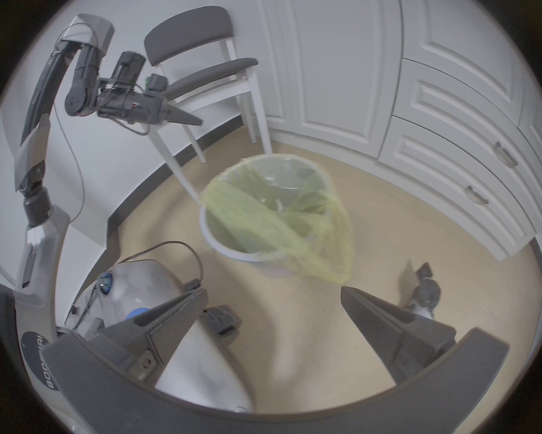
What depth does the camera see the point at [274, 187] at?
a) 12 centimetres
b) 32 centimetres
c) 20 centimetres

b

How far is the point at [213, 223] from where the picture was taken?
a) 25 centimetres
b) 5 centimetres
c) 14 centimetres
d) 8 centimetres

a

Okay, the point at [165, 129] versus the point at [181, 238]: which one's closer to the camera?
a) the point at [181, 238]
b) the point at [165, 129]

a

Is the point at [178, 303] more than 10 centimetres from where the picture was taken?
a) Yes
b) No

b

Let me know the depth of the point at [252, 152].
a) 131 centimetres
b) 78 centimetres

b

Along the viewing direction, how far away is the point at [382, 291]?
a) 31 centimetres
b) 19 centimetres

a

What distance is there between the point at [274, 187] and the point at [382, 291]?
a) 16 centimetres
b) 39 centimetres
c) 25 centimetres

b

In three-dimensional space, how far apart are the point at [178, 303] and the point at [165, 129]?
a) 53 centimetres
b) 103 centimetres
c) 199 centimetres

b

